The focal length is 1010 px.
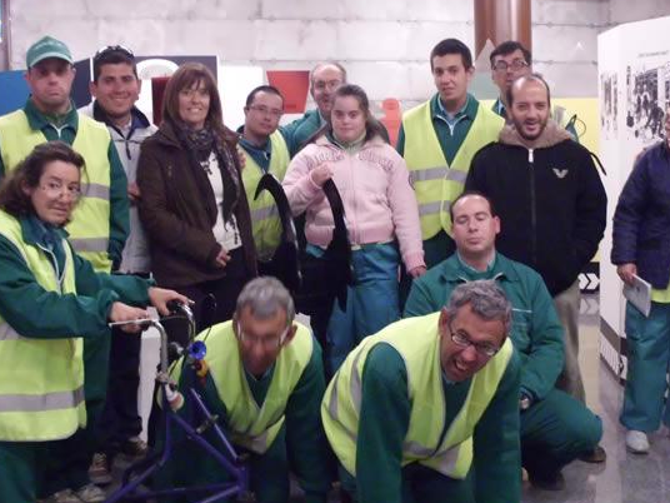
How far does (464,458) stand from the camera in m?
2.99

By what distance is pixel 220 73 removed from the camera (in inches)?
369

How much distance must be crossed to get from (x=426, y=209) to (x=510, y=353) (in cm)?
133

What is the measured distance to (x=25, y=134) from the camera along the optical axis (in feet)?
11.3

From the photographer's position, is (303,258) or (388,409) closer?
(388,409)

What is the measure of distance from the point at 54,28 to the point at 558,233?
833 centimetres

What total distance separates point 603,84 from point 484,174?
5.80 feet

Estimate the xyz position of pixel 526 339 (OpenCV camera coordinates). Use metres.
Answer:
(0.65, 0.30, 3.41)

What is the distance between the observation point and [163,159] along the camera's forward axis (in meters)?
3.63

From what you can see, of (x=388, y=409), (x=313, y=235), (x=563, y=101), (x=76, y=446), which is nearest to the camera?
(x=388, y=409)

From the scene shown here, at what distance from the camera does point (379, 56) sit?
12091 millimetres

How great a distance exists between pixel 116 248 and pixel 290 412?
917mm

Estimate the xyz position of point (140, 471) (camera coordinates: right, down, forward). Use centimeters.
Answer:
(-59, 66, 306)

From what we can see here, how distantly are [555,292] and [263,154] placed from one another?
1.31 meters

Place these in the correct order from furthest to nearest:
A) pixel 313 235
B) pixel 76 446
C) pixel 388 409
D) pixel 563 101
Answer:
pixel 563 101 → pixel 313 235 → pixel 76 446 → pixel 388 409

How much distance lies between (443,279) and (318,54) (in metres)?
8.81

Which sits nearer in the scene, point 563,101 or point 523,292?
point 523,292

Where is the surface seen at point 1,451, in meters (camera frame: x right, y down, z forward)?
(-0.92, 0.55, 2.80)

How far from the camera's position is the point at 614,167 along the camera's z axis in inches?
196

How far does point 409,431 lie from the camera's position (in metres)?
2.83

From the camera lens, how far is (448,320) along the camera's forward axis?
260 centimetres

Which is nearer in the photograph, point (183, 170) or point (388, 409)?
point (388, 409)

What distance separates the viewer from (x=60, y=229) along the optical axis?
2.99 meters
